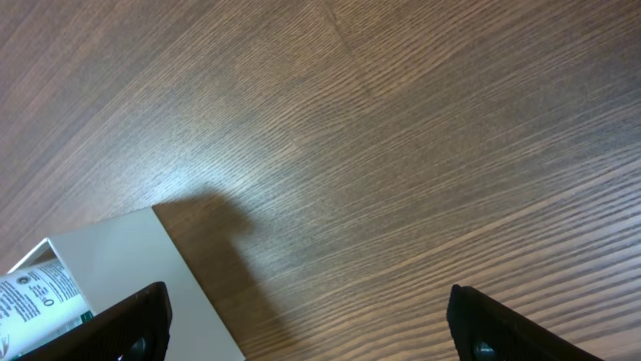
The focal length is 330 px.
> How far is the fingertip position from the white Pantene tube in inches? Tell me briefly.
10.1 inches from the fingertips.
